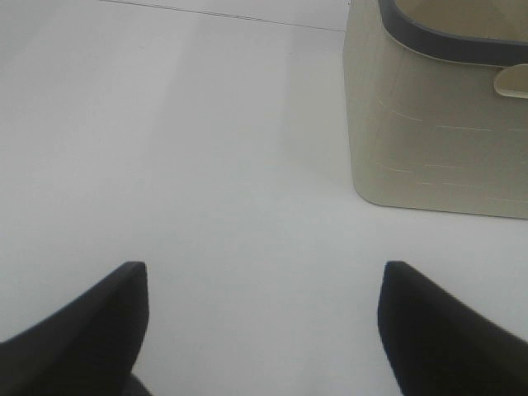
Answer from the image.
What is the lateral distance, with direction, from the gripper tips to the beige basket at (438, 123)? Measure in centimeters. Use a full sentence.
For the fingers to line up with the beige basket at (438, 123), the hand should shift 15 cm to the right.
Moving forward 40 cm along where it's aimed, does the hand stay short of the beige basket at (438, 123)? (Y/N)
N
